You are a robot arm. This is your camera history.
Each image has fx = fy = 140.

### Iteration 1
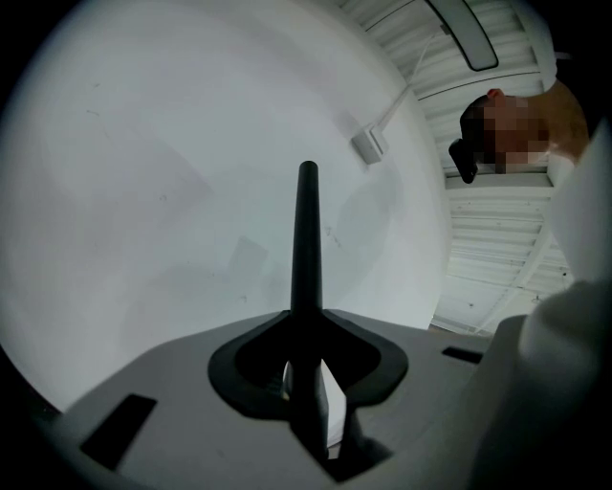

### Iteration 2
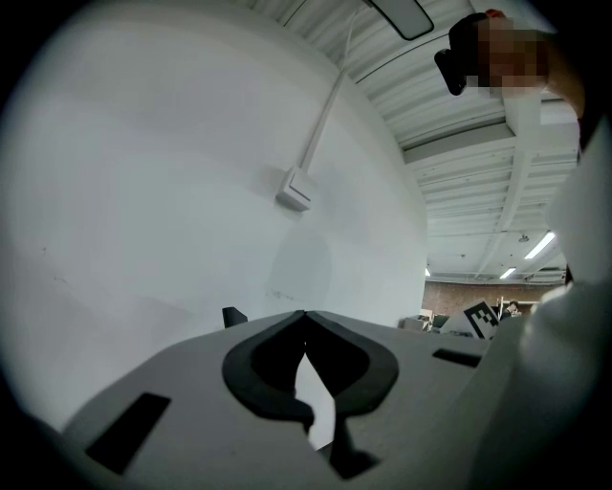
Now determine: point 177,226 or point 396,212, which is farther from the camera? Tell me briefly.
Point 396,212 is the more distant one.

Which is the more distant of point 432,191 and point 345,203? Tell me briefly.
Farther: point 432,191

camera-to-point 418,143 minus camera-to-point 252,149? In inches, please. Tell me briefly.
32.9 in, approximately.

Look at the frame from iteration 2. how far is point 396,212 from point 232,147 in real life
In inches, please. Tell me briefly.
I'd say 39.6 in.

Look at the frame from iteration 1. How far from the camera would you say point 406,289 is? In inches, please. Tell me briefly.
It's 23.1 in away.

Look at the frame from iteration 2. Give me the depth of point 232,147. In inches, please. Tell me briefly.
Point 232,147 sits about 11.2 in away.

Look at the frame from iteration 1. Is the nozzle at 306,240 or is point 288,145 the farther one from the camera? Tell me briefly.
Point 288,145 is farther.

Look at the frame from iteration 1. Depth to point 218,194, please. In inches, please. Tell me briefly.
Maybe 7.1 in.

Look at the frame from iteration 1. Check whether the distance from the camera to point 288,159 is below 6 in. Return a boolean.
False

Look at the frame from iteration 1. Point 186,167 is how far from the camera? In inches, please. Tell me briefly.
Point 186,167 sits about 6.0 in away.

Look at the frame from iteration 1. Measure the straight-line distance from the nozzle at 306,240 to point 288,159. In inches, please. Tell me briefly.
~7.7 in

